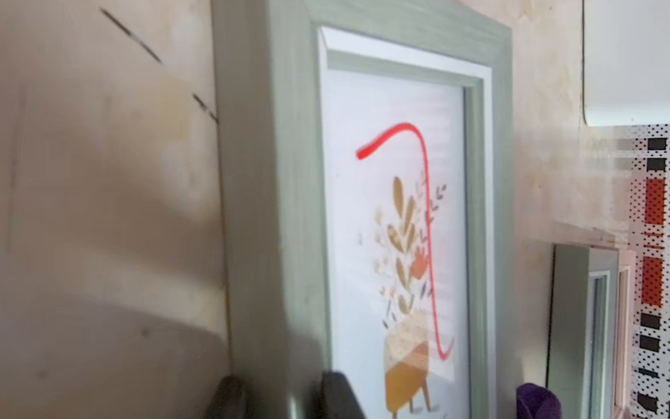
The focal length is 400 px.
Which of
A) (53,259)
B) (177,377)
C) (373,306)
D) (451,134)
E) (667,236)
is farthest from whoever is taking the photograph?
(667,236)

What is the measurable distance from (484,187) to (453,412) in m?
0.086

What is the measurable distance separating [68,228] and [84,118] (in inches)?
0.77

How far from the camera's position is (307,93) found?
0.088m

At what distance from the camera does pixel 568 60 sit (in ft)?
1.151

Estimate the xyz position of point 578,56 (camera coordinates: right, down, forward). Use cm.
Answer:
(21.3, -12.9, 38.2)

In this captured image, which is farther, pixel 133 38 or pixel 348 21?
pixel 348 21

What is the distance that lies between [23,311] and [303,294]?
5.3 centimetres

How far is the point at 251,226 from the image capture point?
0.288 ft

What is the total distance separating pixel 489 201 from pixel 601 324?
24.0 centimetres

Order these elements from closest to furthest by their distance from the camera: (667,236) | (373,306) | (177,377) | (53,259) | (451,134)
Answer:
1. (53,259)
2. (177,377)
3. (373,306)
4. (451,134)
5. (667,236)

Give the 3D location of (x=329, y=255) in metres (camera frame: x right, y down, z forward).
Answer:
(-0.002, 0.010, 0.096)

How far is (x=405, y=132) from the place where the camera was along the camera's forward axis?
0.454ft

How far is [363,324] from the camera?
12.8cm

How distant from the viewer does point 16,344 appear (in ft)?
0.209

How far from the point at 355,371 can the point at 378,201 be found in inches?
1.89

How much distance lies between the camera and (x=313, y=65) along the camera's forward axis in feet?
0.292

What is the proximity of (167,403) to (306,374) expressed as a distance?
3.1cm

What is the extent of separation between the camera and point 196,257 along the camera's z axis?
9.0 centimetres

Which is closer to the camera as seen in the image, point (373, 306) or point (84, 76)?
point (84, 76)

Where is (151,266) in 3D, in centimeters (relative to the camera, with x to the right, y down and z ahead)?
(-3.9, 1.1, 8.1)

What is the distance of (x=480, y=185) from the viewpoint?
17.3 centimetres

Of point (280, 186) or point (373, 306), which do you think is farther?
point (373, 306)
